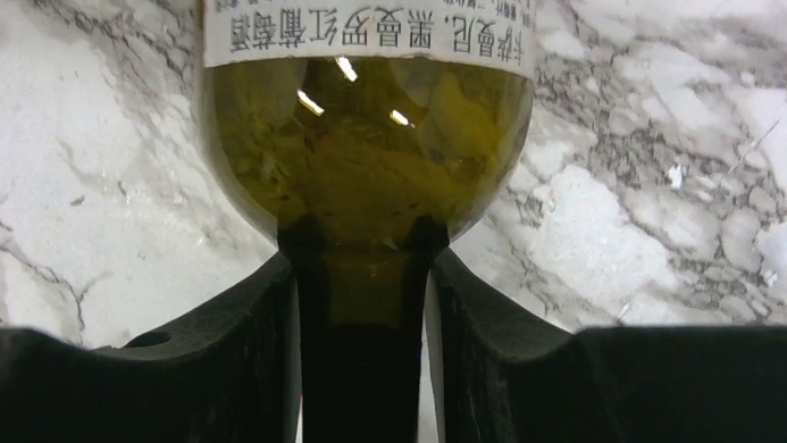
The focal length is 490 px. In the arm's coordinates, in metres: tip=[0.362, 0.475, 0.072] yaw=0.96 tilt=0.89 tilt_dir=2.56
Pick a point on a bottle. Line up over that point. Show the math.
Bottle: at (366, 23)
Where the gripper would land: (370, 245)
Error right in the picture ≈ 0.003 m
Error up in the picture ≈ 0.048 m
Picture right, in the arm's axes = (cos(yaw), sin(yaw)) = (cos(0.96), sin(0.96)) = (0.574, 0.819)
Picture up, in the arm's axes = (-sin(yaw), cos(yaw)) = (-0.819, 0.574)
Move = error right × picture right + error up × picture up = 0.003 × (0.574, 0.819) + 0.048 × (-0.819, 0.574) = (-0.038, 0.030) m
Target = tip + move = (0.362, 0.475) + (-0.038, 0.030) = (0.324, 0.505) m
Length of the move = √((-0.038)² + 0.030²) = 0.048 m
Lined up to begin with (within 0.02 m)? 0.048 ≥ 0.02, so no
